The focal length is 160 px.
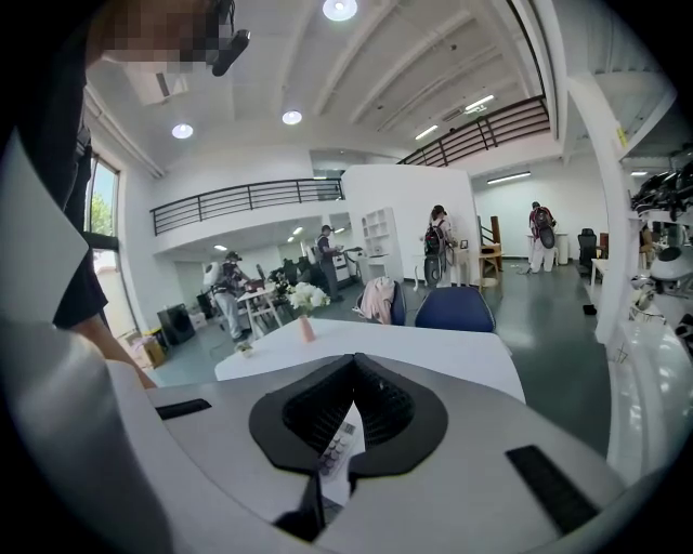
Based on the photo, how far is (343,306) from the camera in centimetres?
322.9

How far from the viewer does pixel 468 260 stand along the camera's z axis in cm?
237.2

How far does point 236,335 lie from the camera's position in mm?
2526

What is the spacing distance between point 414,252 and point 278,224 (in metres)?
3.70

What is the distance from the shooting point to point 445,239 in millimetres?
2147

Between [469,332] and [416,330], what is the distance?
23.1cm

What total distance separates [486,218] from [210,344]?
7.10 m

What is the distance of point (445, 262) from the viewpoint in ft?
7.26

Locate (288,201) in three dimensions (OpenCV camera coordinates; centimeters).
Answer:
(-181.9, -215.3, 439.5)

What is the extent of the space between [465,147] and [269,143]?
5.42 meters

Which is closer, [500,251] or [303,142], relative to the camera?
[500,251]

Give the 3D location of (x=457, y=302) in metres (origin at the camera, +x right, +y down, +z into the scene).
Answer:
(0.608, 0.156, 0.829)

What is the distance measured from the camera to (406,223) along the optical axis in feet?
11.06

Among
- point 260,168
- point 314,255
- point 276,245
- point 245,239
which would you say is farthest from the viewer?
point 276,245

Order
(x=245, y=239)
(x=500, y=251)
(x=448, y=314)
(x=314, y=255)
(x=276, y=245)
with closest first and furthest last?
(x=448, y=314) → (x=500, y=251) → (x=314, y=255) → (x=245, y=239) → (x=276, y=245)

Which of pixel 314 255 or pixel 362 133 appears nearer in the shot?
pixel 314 255

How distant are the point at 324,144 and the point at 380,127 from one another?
2.55 metres

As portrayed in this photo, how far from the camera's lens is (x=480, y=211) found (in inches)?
144.38

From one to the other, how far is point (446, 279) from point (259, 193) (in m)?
5.02

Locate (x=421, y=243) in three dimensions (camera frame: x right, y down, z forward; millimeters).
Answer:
(1462, -640, 3179)

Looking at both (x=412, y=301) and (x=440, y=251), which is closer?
(x=440, y=251)

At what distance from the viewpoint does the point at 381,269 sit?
12.491 feet

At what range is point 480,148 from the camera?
2.55m
